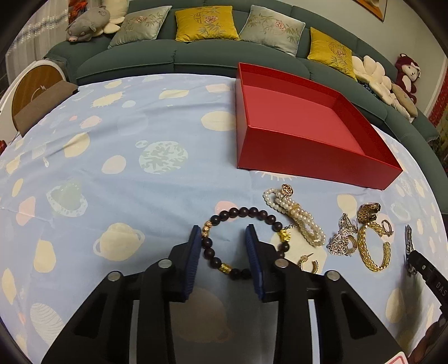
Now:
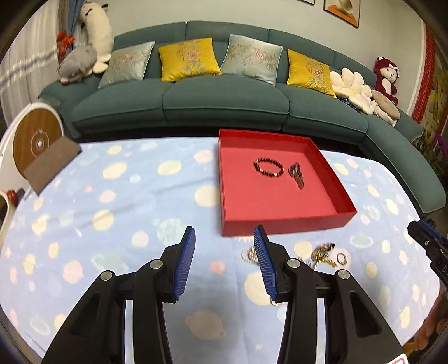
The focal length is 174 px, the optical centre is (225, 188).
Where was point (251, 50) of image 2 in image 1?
[273, 21]
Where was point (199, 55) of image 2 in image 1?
[217, 20]
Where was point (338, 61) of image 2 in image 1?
[361, 48]
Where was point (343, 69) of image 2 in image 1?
[366, 56]
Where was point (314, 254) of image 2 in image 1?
[361, 213]
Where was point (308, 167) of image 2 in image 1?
[337, 120]
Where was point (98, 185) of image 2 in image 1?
[85, 113]
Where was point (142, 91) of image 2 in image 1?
[153, 47]
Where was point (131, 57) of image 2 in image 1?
[146, 18]
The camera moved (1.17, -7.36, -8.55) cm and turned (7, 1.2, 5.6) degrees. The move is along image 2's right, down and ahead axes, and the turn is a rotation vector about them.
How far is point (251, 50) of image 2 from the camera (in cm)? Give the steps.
In image 1: (273, 21)
Lens distortion: too large to triangulate
Depth ≈ 95.3 cm
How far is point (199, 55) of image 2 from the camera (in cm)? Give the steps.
In image 1: (217, 20)
Lens distortion: too large to triangulate
Depth ≈ 95.3 cm
